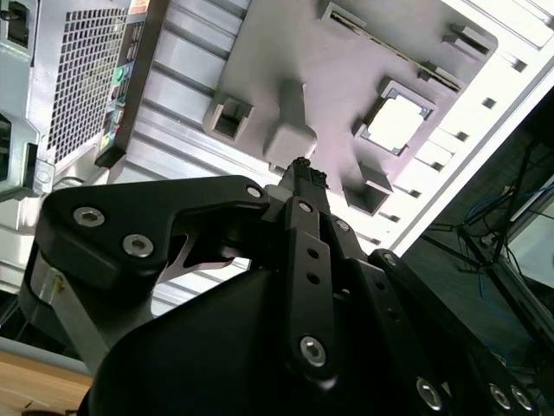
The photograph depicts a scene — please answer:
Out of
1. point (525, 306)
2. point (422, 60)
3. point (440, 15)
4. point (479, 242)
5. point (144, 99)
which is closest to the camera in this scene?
point (440, 15)

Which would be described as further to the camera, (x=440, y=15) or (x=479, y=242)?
(x=479, y=242)

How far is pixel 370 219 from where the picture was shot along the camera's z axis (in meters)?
0.425

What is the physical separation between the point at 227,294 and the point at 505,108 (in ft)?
1.260

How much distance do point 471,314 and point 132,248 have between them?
1981 millimetres

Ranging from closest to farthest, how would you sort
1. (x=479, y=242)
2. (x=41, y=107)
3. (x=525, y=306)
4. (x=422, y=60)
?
(x=41, y=107), (x=422, y=60), (x=525, y=306), (x=479, y=242)

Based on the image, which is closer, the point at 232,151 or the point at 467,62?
the point at 467,62

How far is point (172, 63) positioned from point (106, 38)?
9.5 centimetres

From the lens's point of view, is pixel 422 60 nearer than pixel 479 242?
Yes

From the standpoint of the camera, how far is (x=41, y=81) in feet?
0.625

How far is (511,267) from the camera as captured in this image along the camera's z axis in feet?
3.603

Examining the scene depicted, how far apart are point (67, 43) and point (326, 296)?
21.5 cm

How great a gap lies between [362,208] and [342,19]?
0.182 metres

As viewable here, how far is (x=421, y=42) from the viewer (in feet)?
1.022

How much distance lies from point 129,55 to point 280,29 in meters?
0.137

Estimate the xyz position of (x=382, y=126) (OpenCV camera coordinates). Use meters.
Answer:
(0.106, -0.079, 0.339)

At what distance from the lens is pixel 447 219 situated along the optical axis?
1.418 m

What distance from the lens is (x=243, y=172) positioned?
1.300 ft

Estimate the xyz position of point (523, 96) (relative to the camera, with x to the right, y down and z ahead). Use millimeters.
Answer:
(248, -110, 340)

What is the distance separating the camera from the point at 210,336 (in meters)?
0.065

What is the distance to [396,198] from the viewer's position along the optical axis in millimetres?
408

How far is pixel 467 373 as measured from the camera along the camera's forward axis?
8.2 cm

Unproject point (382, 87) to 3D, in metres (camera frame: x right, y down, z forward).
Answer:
(0.104, -0.116, 0.334)
